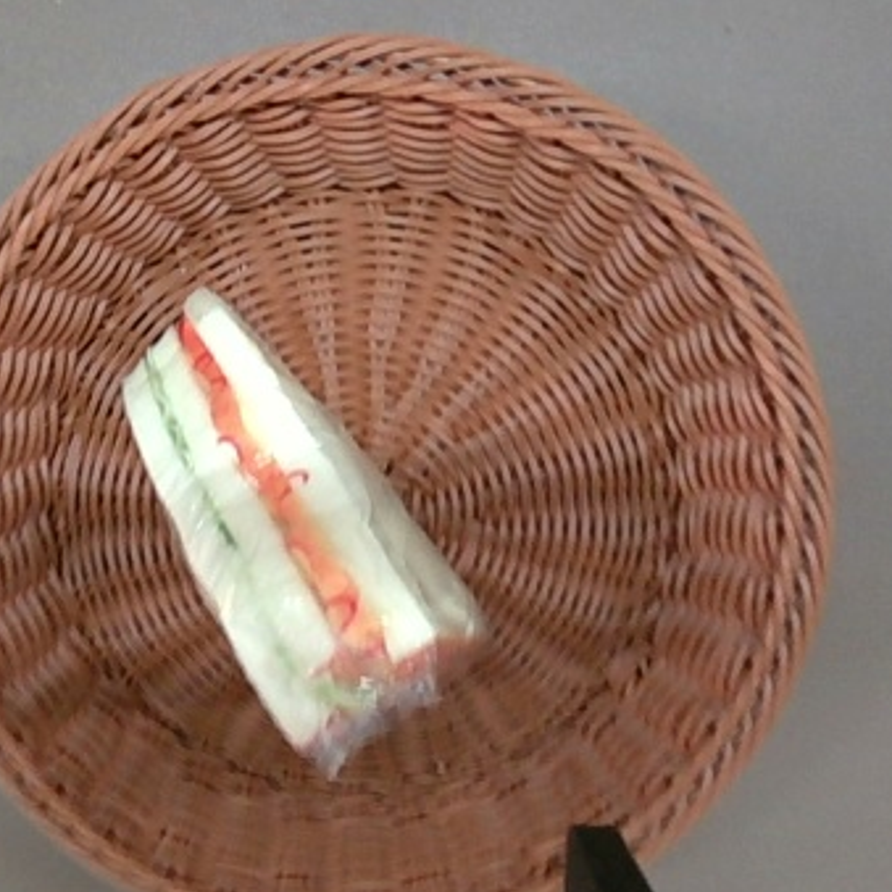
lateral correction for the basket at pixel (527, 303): Right.
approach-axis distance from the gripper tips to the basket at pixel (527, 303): 19.9 cm.
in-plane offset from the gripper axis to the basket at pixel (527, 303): Right 7.3 cm, then up 9.2 cm.
